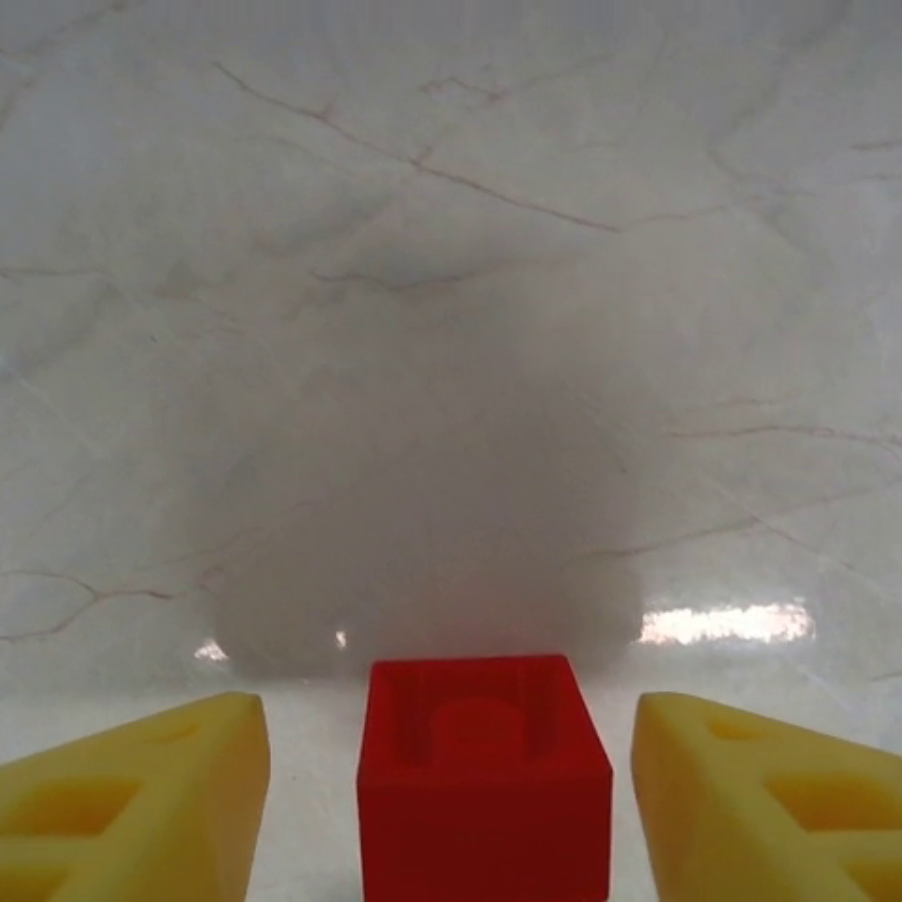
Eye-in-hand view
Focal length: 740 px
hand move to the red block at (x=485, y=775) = Right 0.4 centimeters; down 0.2 centimeters; back 0.4 centimeters.
